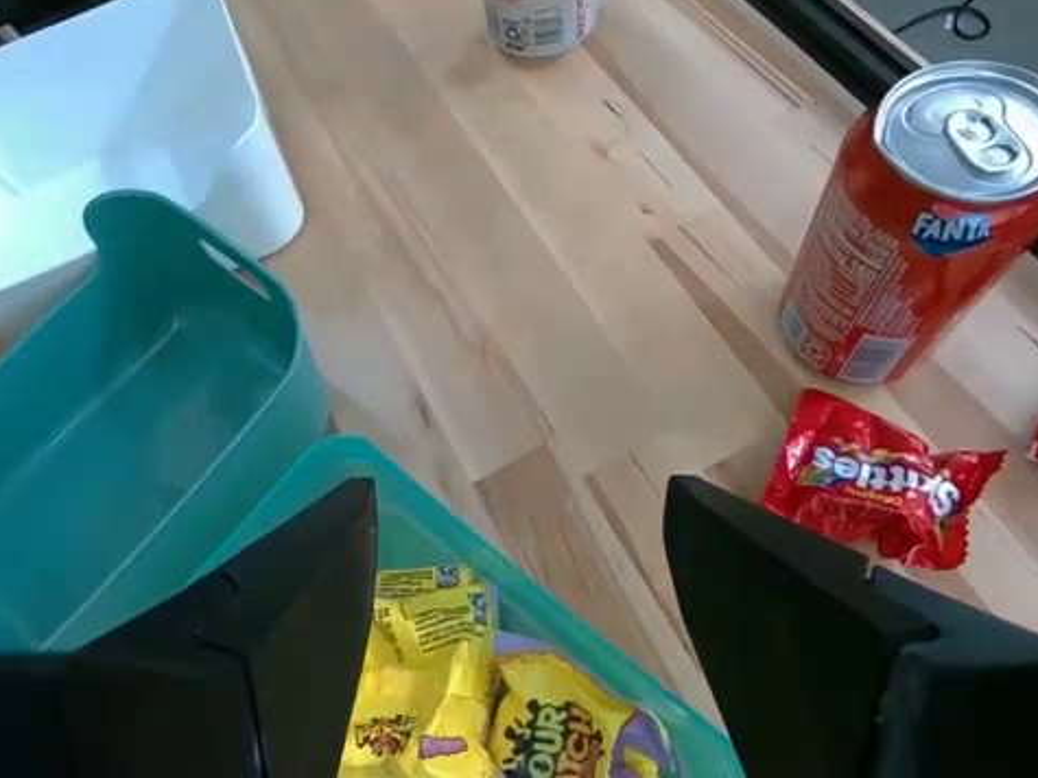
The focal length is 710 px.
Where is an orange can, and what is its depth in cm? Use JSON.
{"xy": [923, 210], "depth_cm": 21.2}
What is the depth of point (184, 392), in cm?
35.7
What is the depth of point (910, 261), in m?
0.226
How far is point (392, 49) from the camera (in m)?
0.444
